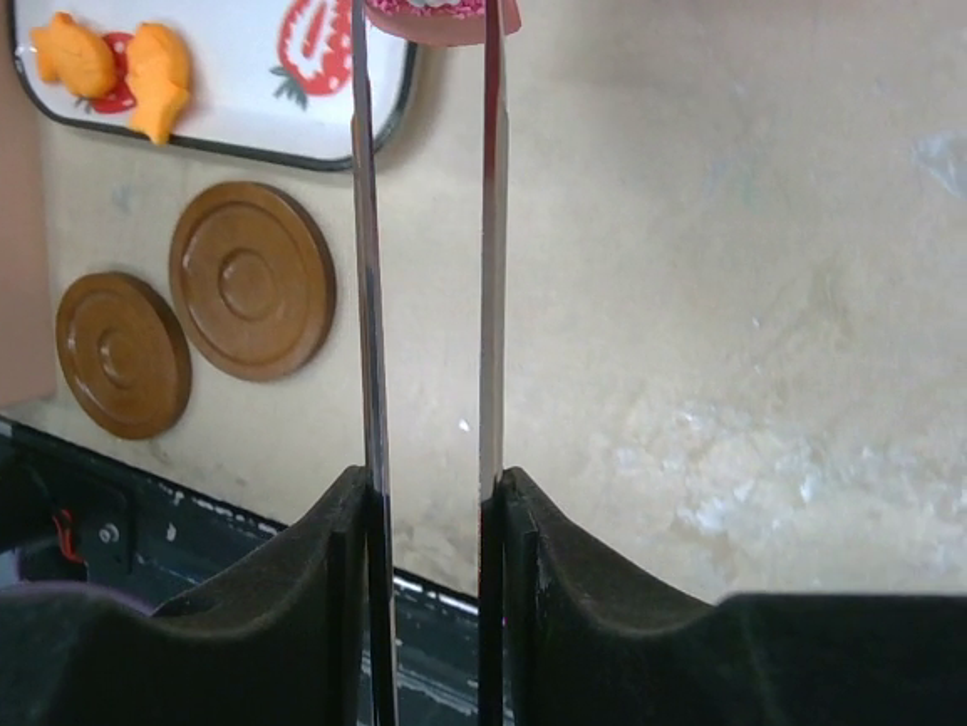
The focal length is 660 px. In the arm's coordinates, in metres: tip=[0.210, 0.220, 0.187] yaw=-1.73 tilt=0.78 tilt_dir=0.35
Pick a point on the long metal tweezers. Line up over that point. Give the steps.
Long metal tweezers: pixel (384, 678)
Where the gripper would land: (605, 365)
Offset right in the image: about 0.004 m
Offset up in the image: about -0.029 m
Image right, in the arm's axes = (cos(yaw), sin(yaw)) = (cos(-1.73), sin(-1.73)) = (-0.159, -0.987)
Image up, in the arm's axes = (-sin(yaw), cos(yaw)) = (0.987, -0.159)
Move = offset right * image right + offset up * image up = 0.004 * (-0.159, -0.987) + (-0.029) * (0.987, -0.159) = (-0.029, 0.001) m
Target = tip + move = (0.210, 0.220) + (-0.029, 0.001) = (0.181, 0.221) m
Length of the move = sqrt((-0.029)^2 + 0.001^2) = 0.029 m
Lined up before the move (within 0.02 m)? 0.029 >= 0.02, so no
